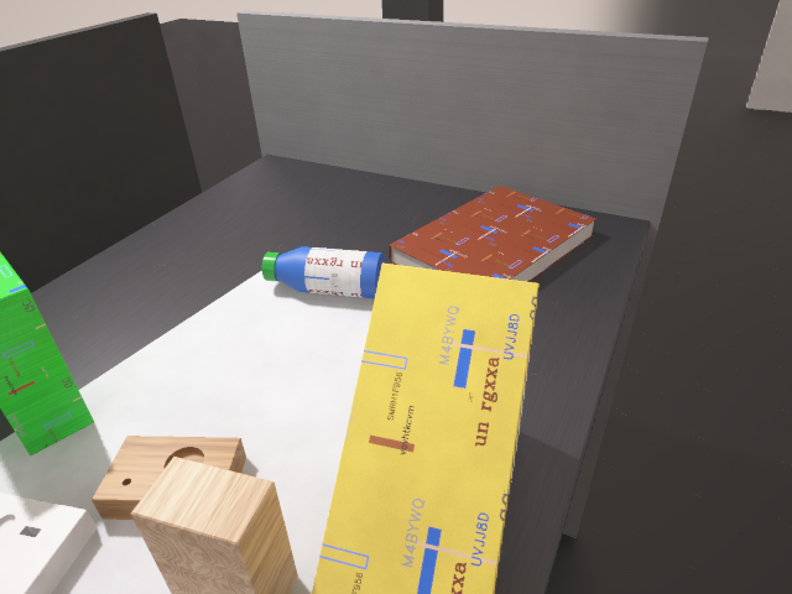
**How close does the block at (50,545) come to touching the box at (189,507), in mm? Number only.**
80

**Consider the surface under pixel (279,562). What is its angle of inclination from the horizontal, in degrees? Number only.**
90

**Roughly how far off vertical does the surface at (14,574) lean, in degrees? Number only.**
90

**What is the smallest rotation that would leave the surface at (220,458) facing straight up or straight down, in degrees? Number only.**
0

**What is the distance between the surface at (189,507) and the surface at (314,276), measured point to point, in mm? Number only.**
307

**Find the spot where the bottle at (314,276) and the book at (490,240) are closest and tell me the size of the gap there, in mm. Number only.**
32

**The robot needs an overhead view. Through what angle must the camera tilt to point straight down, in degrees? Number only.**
54

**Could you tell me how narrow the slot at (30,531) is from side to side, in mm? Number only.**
6

